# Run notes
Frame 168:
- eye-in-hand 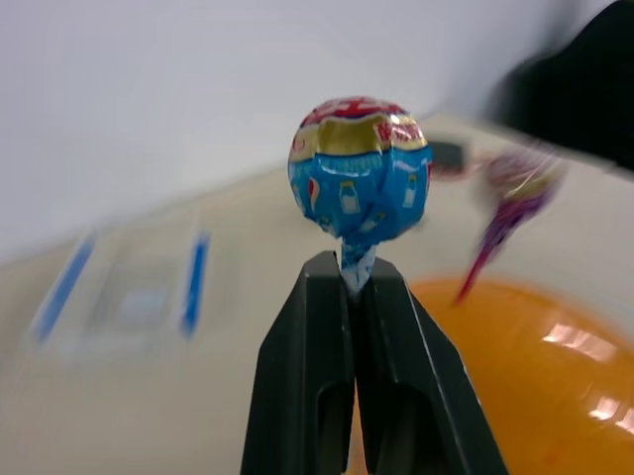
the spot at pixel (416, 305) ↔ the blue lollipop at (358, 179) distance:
26mm.
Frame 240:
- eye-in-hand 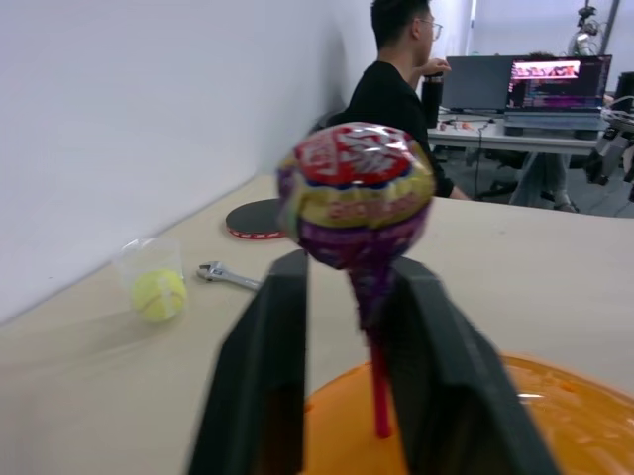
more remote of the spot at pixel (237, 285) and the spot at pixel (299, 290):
The spot at pixel (237, 285).
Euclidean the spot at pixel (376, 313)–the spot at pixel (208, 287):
428mm.
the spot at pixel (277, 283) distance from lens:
78mm.
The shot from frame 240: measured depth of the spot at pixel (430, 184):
80mm.
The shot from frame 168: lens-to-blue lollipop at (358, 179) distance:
73mm.
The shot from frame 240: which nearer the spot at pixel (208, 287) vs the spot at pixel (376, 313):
The spot at pixel (376, 313).
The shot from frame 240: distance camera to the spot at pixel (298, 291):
75mm.
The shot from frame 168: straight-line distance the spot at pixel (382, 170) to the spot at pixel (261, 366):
41mm.
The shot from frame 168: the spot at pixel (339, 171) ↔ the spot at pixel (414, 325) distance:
31mm.
